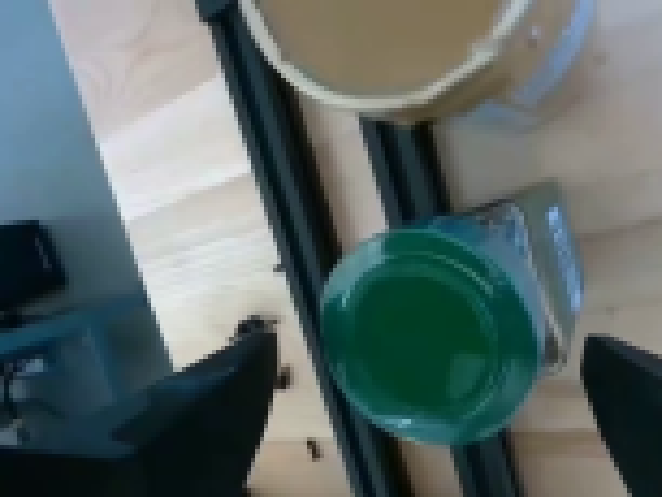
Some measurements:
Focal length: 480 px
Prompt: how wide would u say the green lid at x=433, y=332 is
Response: 4.8 cm

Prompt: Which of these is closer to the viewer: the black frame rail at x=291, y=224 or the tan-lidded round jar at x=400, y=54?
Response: the tan-lidded round jar

